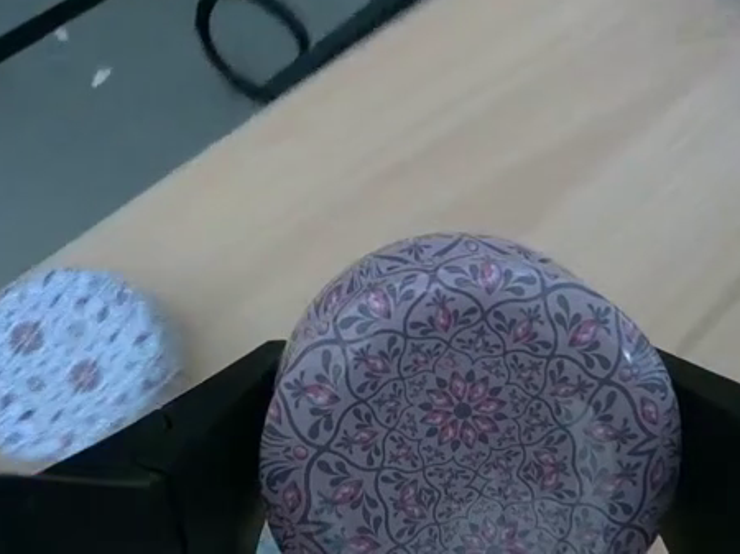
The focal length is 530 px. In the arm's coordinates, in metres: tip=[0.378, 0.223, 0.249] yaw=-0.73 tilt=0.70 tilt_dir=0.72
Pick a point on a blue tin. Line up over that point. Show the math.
Blue tin: at (64, 362)
Going straight down, the gripper lands at: (439, 356)
Offset right in the image ≈ -0.105 m
Offset up in the image ≈ 0.008 m
Image right, in the arm's axes = (cos(yaw), sin(yaw)) = (cos(-0.73), sin(-0.73)) = (0.745, -0.667)
Image up, in the arm's axes = (-sin(yaw), cos(yaw)) = (0.667, 0.745)
Move = offset right × image right + offset up × image up = -0.105 × (0.745, -0.667) + 0.008 × (0.667, 0.745) = (-0.073, 0.076) m
Target = tip + move = (0.378, 0.223) + (-0.073, 0.076) = (0.305, 0.299) m
Length of the move = √((-0.073)² + 0.076²) = 0.105 m
Lined up before the move (within 0.02 m)? 0.105 ≥ 0.02, so no
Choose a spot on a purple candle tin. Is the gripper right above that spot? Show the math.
Purple candle tin: at (472, 398)
Going straight down, the gripper lands at: (439, 356)
Offset right in the image ≈ -0.003 m
Offset up in the image ≈ -0.012 m
Image right, in the arm's axes = (cos(yaw), sin(yaw)) = (cos(-0.73), sin(-0.73)) = (0.745, -0.667)
Image up, in the arm's axes = (-sin(yaw), cos(yaw)) = (0.667, 0.745)
Move = offset right × image right + offset up × image up = -0.003 × (0.745, -0.667) + (-0.012) × (0.667, 0.745) = (-0.010, -0.007) m
Target = tip + move = (0.378, 0.223) + (-0.010, -0.007) = (0.368, 0.216) m
Length of the move = √((-0.010)² + (-0.007)²) = 0.012 m
Lined up (within 0.02 m)? 0.012 < 0.02, so yes
